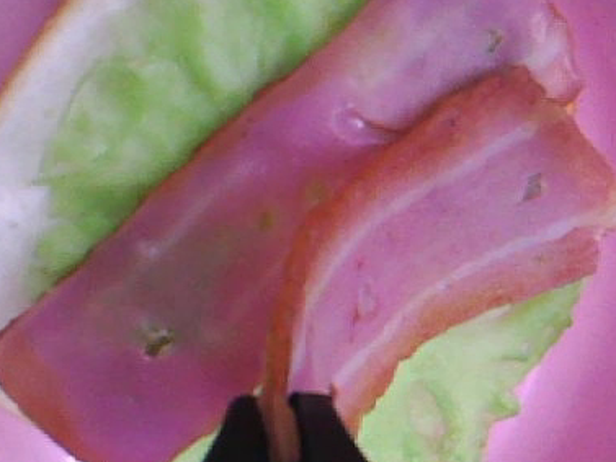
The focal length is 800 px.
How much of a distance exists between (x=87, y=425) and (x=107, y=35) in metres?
0.069

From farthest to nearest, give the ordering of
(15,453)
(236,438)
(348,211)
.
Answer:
(15,453) > (348,211) > (236,438)

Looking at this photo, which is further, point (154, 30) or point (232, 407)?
point (154, 30)

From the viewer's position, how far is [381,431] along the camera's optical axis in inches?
6.62

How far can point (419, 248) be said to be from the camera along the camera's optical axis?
0.489 feet

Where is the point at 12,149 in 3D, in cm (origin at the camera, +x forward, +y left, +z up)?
(14.1, 5.2, 1.4)

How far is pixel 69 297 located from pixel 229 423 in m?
0.050

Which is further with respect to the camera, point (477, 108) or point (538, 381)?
point (538, 381)

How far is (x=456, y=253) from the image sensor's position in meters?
0.153

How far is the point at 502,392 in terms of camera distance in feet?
0.582

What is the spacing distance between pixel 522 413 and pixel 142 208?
0.333ft

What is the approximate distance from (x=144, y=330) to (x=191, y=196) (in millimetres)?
26

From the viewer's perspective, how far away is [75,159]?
0.468 ft

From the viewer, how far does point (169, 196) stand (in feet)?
0.473

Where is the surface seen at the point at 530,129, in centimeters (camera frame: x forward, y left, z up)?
(15.4, -4.2, 1.9)

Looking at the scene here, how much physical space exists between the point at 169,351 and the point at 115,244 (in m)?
0.022

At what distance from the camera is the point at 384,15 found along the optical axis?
151 millimetres

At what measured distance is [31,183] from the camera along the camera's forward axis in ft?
0.467

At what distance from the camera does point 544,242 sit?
0.161 metres

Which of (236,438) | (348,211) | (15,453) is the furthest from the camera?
(15,453)

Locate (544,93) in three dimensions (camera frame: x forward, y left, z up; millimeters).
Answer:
(157, -45, 26)

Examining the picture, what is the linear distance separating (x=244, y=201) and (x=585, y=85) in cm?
7.8

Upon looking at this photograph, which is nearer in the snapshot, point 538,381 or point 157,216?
point 157,216
